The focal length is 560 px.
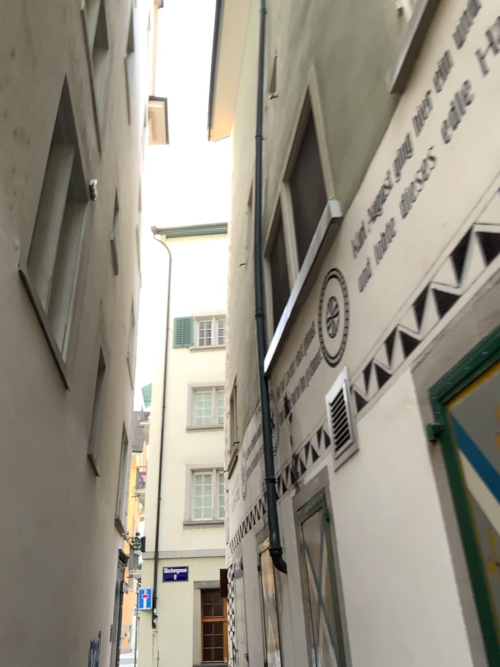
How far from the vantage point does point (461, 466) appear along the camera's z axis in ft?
7.12

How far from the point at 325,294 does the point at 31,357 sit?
2.08m

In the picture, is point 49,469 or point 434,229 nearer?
point 434,229

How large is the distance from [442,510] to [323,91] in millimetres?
3006

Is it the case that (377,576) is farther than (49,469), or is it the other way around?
(49,469)

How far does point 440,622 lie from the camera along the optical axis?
2352 mm

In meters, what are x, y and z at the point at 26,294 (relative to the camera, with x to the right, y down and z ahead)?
(-1.41, -0.23, 3.51)

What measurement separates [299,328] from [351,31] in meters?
2.33

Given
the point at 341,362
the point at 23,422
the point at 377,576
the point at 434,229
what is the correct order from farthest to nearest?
1. the point at 341,362
2. the point at 23,422
3. the point at 377,576
4. the point at 434,229

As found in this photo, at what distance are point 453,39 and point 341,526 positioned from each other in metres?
2.88

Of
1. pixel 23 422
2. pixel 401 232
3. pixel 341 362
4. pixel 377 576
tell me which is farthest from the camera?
pixel 341 362

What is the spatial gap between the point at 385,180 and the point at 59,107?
271cm

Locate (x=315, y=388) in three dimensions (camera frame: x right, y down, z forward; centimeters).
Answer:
(51, 45, 441)

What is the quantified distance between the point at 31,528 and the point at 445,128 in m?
3.70

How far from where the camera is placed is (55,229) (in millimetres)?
4723

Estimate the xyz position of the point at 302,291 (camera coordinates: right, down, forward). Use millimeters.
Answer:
(441, -345, 4832)

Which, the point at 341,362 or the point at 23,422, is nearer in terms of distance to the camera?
the point at 23,422

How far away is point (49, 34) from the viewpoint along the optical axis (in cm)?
379

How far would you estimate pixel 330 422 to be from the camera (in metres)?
3.90

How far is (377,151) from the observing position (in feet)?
10.2

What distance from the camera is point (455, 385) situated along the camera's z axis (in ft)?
7.31

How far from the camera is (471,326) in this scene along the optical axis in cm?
212

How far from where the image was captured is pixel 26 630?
3.90 metres
